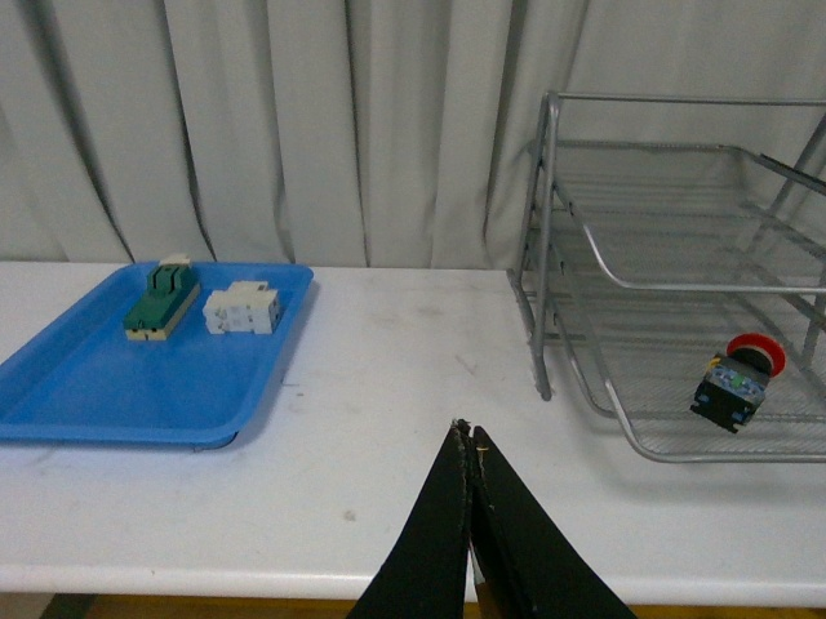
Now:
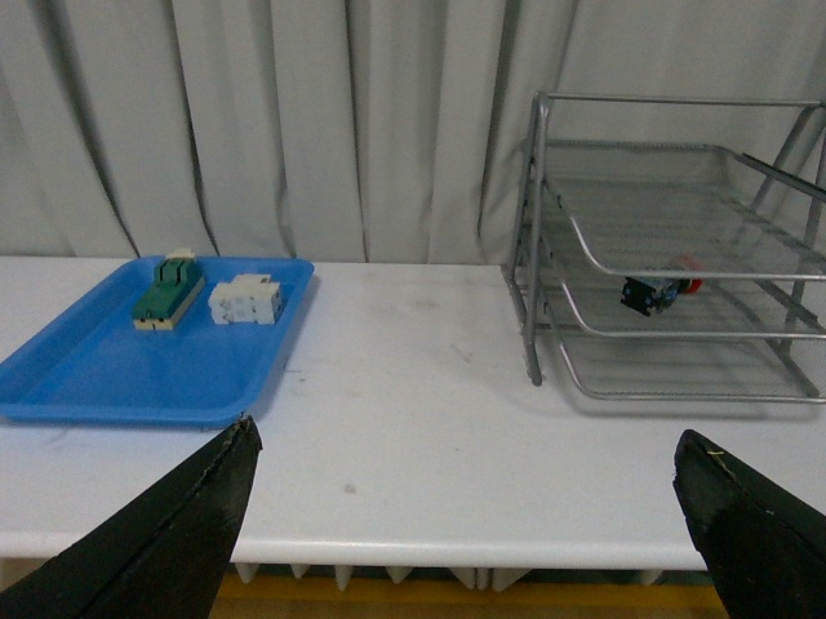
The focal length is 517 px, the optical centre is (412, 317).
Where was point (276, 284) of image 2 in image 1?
[274, 291]
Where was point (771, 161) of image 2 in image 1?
[792, 163]
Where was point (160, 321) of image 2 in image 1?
[153, 331]
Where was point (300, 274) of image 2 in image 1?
[298, 280]
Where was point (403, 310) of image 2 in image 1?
[405, 318]
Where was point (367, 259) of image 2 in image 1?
[368, 264]
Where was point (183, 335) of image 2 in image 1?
[177, 346]
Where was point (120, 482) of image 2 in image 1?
[106, 508]
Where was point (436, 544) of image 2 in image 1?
hidden
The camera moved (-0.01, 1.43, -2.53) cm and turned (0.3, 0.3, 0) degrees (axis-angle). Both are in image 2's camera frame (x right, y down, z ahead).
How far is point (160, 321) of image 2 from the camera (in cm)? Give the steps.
Match in image 1: (153, 331)
Lens distortion: small
Corrected for the turn = (153, 331) rotated by (-0.3, -0.3, 0) degrees = (150, 334)
Disparity in y = 334 - 321 = 13 px
Pixels from centre = 334 - 317 = 17 px
Depth = (focal length × move down - pixels from centre × move ahead) / disparity = (517 × 1.43 - 17 × (-2.53)) / 13 = (739.31 - (-43.01)) / 13 = 782.32 / 13 = 60.2 cm
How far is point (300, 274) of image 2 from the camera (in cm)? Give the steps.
Match in image 1: (298, 280)
Lens distortion: small
Corrected for the turn = (298, 280) rotated by (-0.3, -0.3, 0) degrees = (295, 283)
Disparity in y = 283 - 274 = 9 px, too small to triangulate
Depth by eye ≈ 69.6 cm
